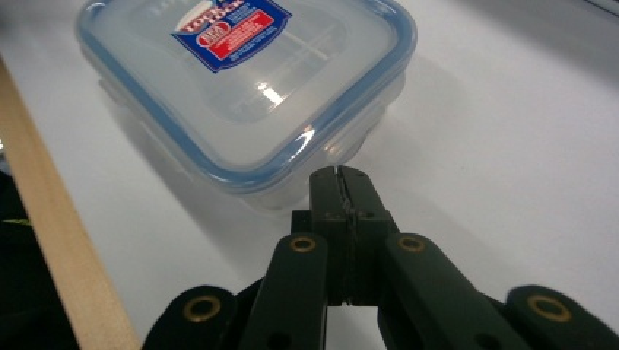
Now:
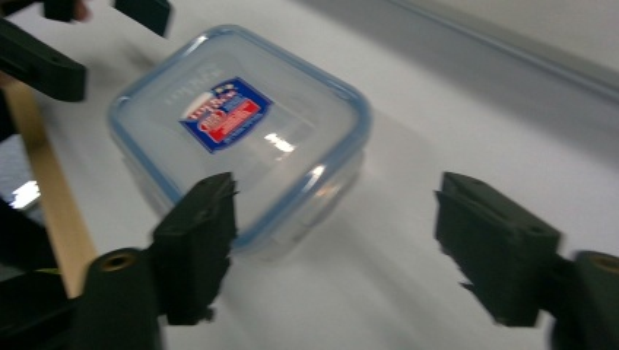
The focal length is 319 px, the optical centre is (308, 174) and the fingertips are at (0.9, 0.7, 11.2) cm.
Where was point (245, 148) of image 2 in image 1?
[256, 67]
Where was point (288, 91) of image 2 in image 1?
[310, 2]
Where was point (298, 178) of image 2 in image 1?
[326, 105]
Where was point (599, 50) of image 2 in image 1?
out of view
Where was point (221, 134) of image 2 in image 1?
[225, 50]
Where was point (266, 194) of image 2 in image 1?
[286, 124]
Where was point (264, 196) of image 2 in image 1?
[284, 125]
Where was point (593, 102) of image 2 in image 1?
out of view
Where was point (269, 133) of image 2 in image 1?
[286, 50]
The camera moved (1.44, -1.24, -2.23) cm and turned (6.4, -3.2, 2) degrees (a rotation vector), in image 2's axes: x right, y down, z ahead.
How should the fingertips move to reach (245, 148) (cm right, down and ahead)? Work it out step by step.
Match in image 1: (256, 67)
Lens distortion: small
With the camera's turn undone = (256, 67) rotated by (-6.4, 3.2, -2) degrees = (272, 107)
Parallax in y = 107 - 148 = -41 px
Pixels from centre = 107 - 174 = -67 px
Depth = (focal length × move down - pixels from centre × move ahead) / parallax = (319 × (-1.24) - (-67) × (-2.23)) / (-41) = (-395.56 - 149.41) / (-41) = -544.97 / (-41) = 13.3 cm
Right of the camera = (x - centre x) × depth / focal length = (245 - 308) × 13.3 / 319 = -2.6 cm
Down from the camera = (y - centre y) × depth / focal length = (148 - 174) × 13.3 / 319 = -1.1 cm
Offset = (right, down, depth) - fingertips = (-2.6, -1.1, 13.3) - (0.9, 0.7, 11.2) = (-3.5, -1.8, 2.1) cm
If I closed now, would that point be between the fingertips? no
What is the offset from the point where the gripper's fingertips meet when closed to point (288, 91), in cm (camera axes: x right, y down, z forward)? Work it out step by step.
Match in image 1: (310, 2)
Lens distortion: small
With the camera's turn undone = (310, 2) rotated by (-6.4, 3.2, -2) degrees = (322, 45)
Parallax in y = 45 - 91 = -46 px
Pixels from centre = 45 - 174 = -129 px
Depth = (focal length × move down - pixels from centre × move ahead) / parallax = (319 × (-1.24) - (-129) × (-2.23)) / (-46) = (-395.56 - 287.67) / (-46) = -683.23 / (-46) = 14.9 cm
Right of the camera = (x - centre x) × depth / focal length = (288 - 308) × 14.9 / 319 = -0.9 cm
Down from the camera = (y - centre y) × depth / focal length = (91 - 174) × 14.9 / 319 = -3.9 cm
Offset = (right, down, depth) - fingertips = (-0.9, -3.9, 14.9) - (0.9, 0.7, 11.2) = (-1.8, -4.6, 3.7) cm
If I closed now, would that point be between the fingertips? no
